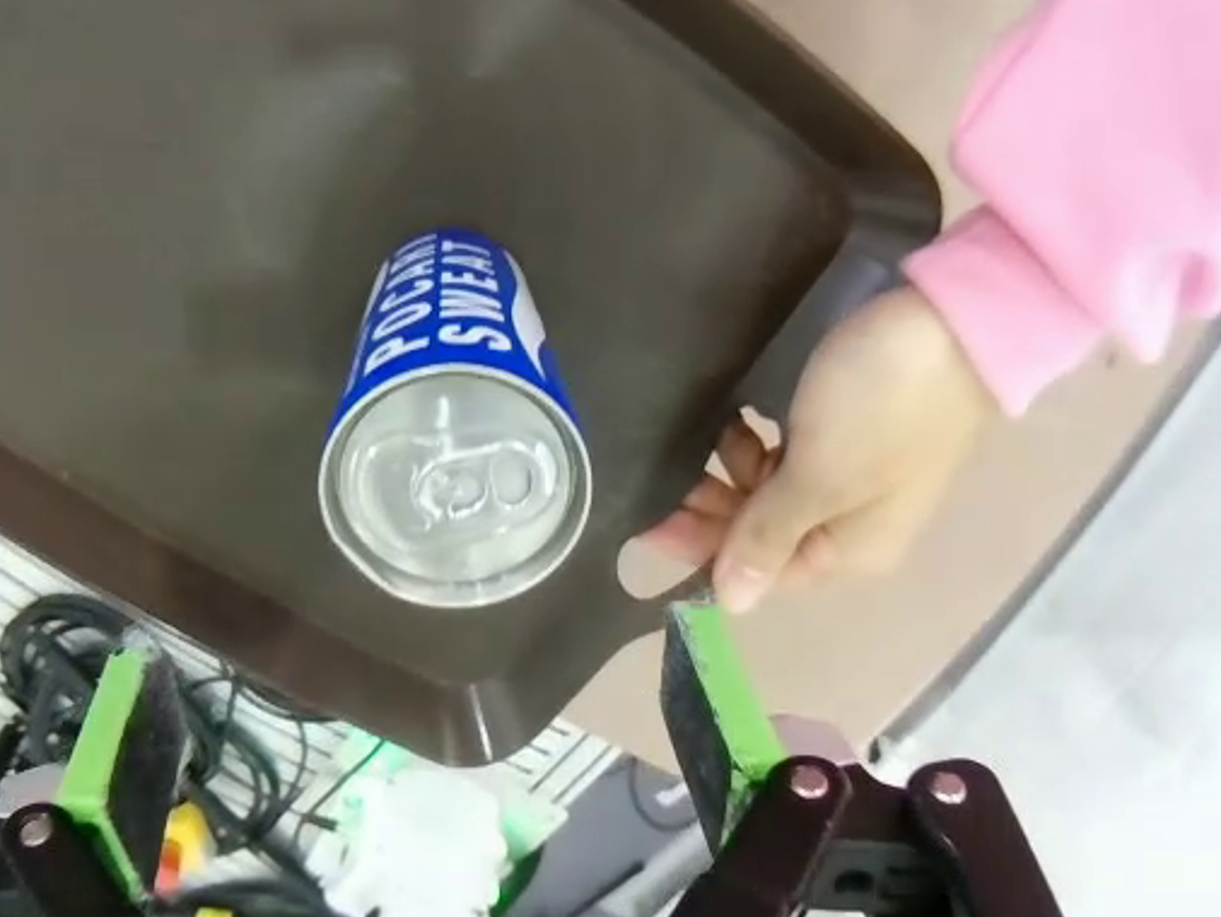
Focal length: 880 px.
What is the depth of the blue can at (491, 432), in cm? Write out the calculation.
Real size ≈ 4.6 cm
Edge pixels: (345, 387), (590, 463)
Size in the image = √((590 - 345)² + (463 - 387)²) = 257 px
Distance = focal length · real size / size in the image = 880 · 4.6 / 257 = 15.8 cm
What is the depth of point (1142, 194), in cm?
17.9
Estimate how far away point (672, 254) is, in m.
0.285
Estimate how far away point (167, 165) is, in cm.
26.3
